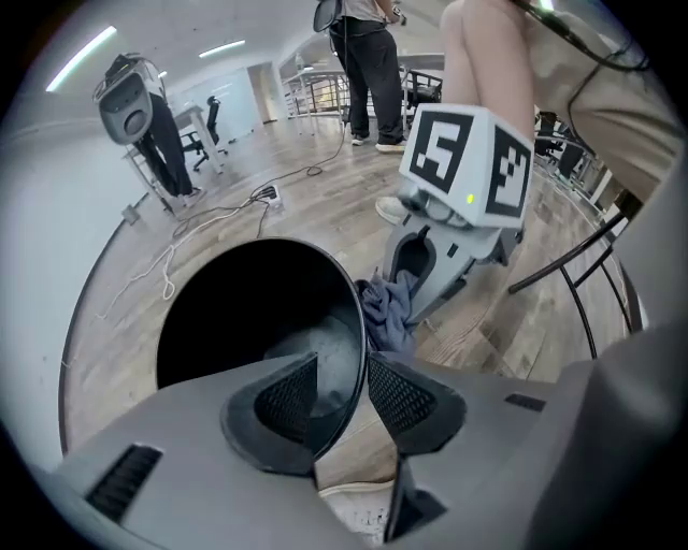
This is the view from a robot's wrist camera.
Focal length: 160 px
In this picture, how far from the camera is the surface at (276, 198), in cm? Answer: 67.7
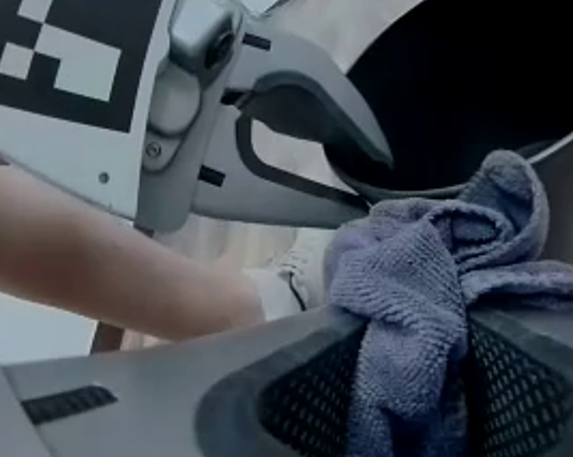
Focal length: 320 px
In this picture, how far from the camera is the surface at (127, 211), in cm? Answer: 11.5
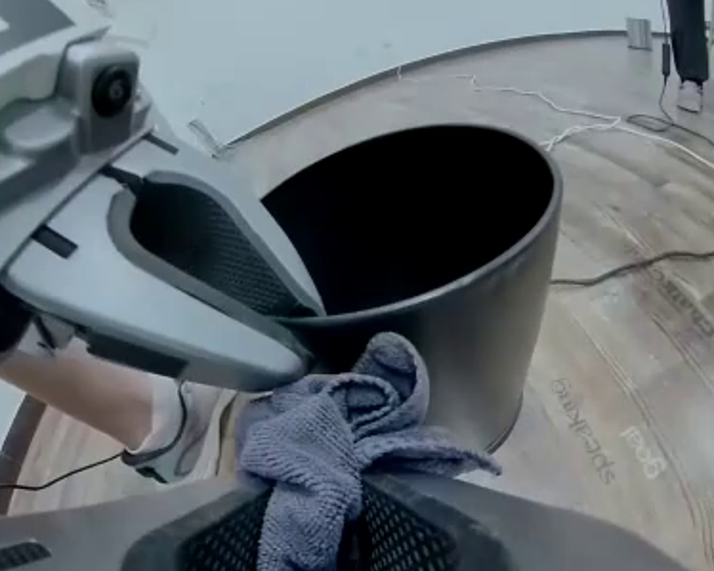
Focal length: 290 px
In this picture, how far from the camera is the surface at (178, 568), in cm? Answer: 3.3
